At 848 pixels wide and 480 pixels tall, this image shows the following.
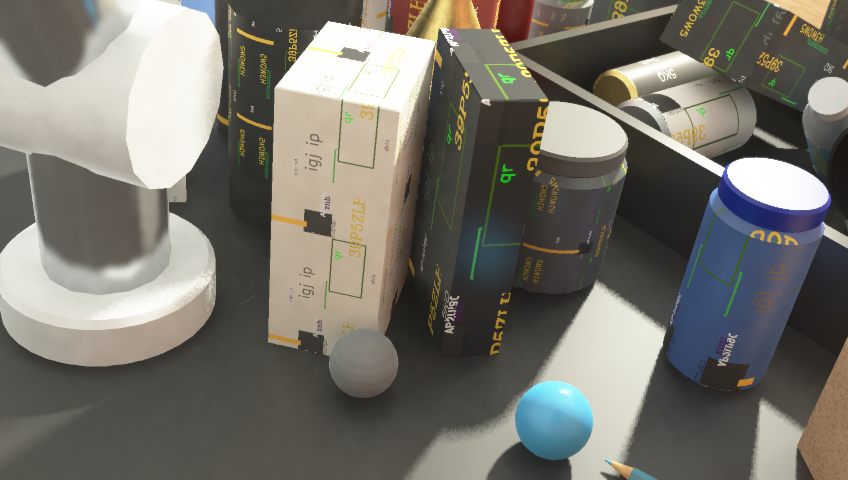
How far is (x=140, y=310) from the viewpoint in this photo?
1.812 feet

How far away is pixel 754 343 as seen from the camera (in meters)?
0.575

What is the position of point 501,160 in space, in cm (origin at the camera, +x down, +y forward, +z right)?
(-4.3, 52.3, 4.2)

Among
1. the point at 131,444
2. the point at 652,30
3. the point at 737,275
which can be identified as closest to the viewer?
the point at 131,444

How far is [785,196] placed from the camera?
53.8 cm

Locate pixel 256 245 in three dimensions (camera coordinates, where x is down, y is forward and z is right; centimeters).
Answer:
(0.4, 67.6, -11.7)

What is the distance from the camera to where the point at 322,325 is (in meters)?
0.577

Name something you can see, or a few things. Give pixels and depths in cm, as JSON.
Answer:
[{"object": "ball", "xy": [363, 363], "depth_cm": 53.9}]

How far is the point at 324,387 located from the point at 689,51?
1.372 feet

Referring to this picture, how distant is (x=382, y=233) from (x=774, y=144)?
504 mm

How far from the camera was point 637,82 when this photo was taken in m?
0.851

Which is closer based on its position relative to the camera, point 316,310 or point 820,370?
point 316,310

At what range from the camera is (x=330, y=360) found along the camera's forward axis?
55.2 cm

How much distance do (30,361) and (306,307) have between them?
6.33 inches

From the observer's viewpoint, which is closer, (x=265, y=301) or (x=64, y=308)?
(x=64, y=308)

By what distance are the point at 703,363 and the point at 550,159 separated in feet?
0.512

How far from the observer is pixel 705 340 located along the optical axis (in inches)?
22.95

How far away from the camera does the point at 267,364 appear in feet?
1.896
